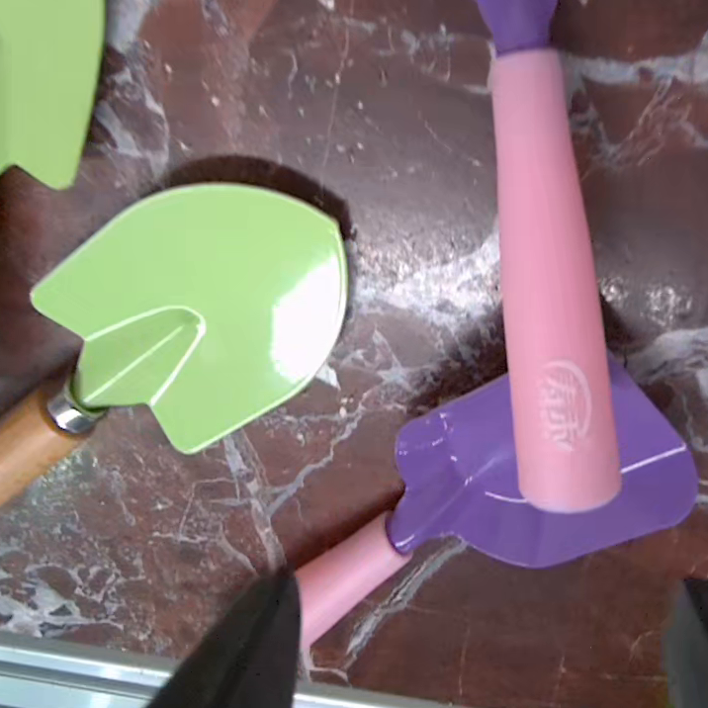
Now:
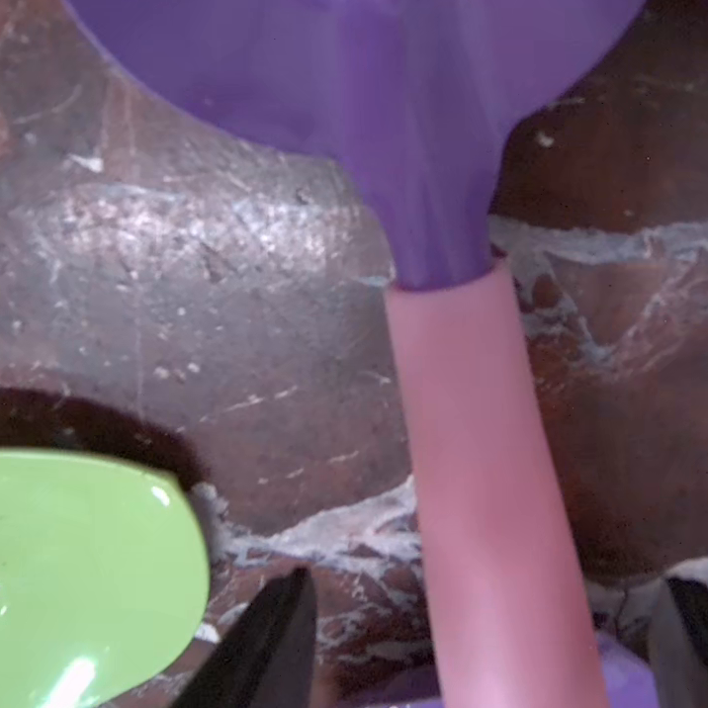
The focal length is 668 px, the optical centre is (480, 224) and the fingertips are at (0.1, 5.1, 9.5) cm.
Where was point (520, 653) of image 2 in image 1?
[551, 288]
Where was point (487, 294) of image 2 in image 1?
[545, 59]
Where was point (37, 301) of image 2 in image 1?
[277, 93]
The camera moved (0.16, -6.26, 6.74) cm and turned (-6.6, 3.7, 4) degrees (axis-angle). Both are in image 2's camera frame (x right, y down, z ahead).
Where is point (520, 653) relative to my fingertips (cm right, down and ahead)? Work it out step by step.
Match in image 1: (551, 288)
Lens distortion: small
With the camera's turn undone = (551, 288) rotated by (6.6, -3.7, -4) degrees = (509, 207)
Shift in y = 207 - 653 = -446 px
Pixels from centre = 207 - 224 = -17 px
Depth = (focal length * move down - pixels from centre * move ahead) / shift = (668 * (-6.26) - (-17) * 6.74) / (-446) = (-4181.68 - (-114.58)) / (-446) = -4067.1 / (-446) = 9.1 cm
Right of the camera: about 0.6 cm
Down from the camera: about 5.5 cm
From the fingertips = (right, down, depth) - fingertips = (0.6, 5.5, 9.1) - (0.1, 5.1, 9.5) = (0.5, 0.4, -0.4) cm
Between the fingers? yes
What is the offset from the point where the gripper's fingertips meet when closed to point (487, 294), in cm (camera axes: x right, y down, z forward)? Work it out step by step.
Match in image 1: (545, 59)
Lens distortion: small, but non-square pixels can throw off triangulation
Estimated depth: about 8.4 cm
Right of the camera = (x - centre x) * depth / focal length = (487 - 480) * 8.4 / 668 = 0.1 cm
Down from the camera = (y - centre y) * depth / focal length = (294 - 224) * 8.4 / 668 = 0.9 cm
From the fingertips = (right, down, depth) - fingertips = (0.1, 0.9, 8.4) - (0.1, 5.1, 9.5) = (0.0, -4.2, -1.1) cm
Between the fingers? no
